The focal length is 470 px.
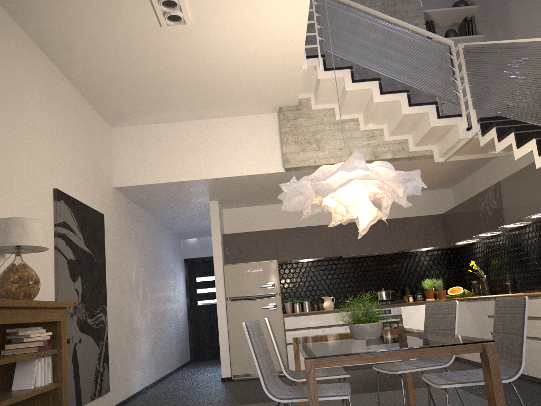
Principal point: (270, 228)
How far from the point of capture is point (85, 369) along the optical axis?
461cm

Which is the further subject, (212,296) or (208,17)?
(212,296)

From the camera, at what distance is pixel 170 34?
4.30 m

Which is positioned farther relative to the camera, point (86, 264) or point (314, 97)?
point (314, 97)

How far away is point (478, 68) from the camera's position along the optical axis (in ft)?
15.3

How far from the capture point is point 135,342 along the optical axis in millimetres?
6424

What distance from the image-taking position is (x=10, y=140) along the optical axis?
12.1 ft

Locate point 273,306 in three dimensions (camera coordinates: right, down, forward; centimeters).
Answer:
(4, 115, 691)

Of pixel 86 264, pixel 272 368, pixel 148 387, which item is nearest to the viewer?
pixel 272 368

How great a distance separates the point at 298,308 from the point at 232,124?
10.2ft

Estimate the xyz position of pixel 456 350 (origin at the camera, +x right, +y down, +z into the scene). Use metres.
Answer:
(0.99, 0.64, 2.48)

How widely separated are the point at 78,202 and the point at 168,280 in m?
4.20

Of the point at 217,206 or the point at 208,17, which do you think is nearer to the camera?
the point at 208,17

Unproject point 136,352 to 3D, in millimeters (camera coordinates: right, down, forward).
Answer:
(-1841, 1698, 6432)

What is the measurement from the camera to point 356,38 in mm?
5247

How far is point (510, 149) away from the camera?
5.85m

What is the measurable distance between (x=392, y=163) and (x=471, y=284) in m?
2.70

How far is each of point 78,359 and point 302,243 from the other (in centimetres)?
396

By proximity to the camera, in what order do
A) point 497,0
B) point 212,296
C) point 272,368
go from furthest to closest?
point 212,296, point 497,0, point 272,368

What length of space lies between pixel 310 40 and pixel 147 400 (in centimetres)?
511

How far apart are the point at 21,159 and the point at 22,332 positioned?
1.50 m

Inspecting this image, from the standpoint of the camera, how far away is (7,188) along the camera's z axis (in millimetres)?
3572

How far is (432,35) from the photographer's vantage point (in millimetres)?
5233
